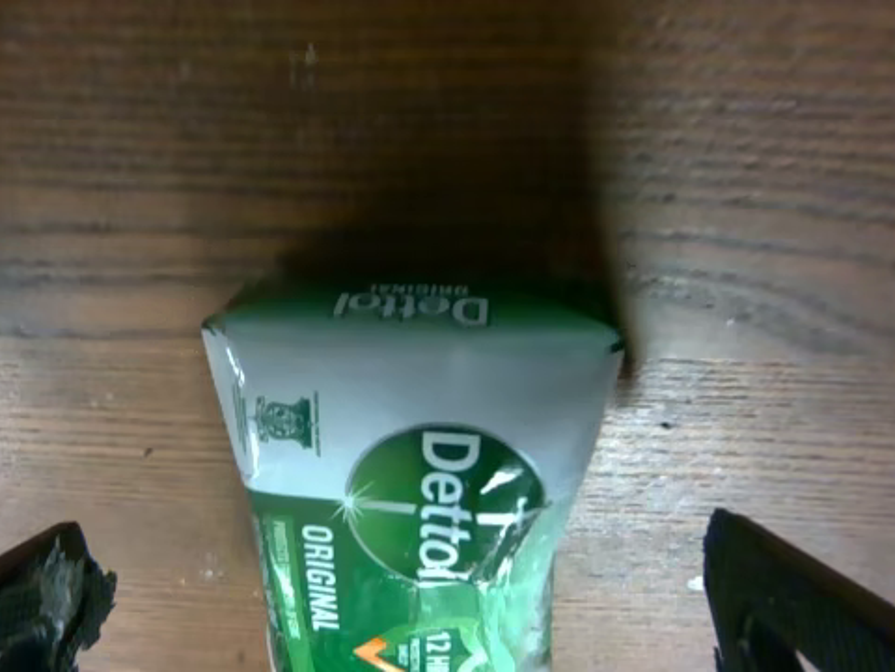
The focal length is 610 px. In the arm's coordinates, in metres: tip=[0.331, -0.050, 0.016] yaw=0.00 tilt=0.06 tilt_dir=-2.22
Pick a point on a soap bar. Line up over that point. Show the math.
Soap bar: pixel (413, 392)
Going straight down, the gripper lands at: (371, 556)
Gap right in the image ≈ 0.006 m
Gap up in the image ≈ 0.033 m
Image right, in the arm's axes = (cos(yaw), sin(yaw)) = (cos(0.00), sin(0.00)) = (1.000, 0.000)
Image up, in the arm's axes = (-sin(yaw), cos(yaw)) = (0.000, 1.000)
Move = gap right × image right + gap up × image up = 0.006 × (1.000, 0.000) + 0.033 × (0.000, 1.000) = (0.006, 0.033) m
New position = tip + move = (0.331, -0.050) + (0.006, 0.033) = (0.337, -0.017) m
Distance to move = √(0.006² + 0.033²) = 0.034 m
Already lined up (within 0.02 m)? 0.034 ≥ 0.02, so no
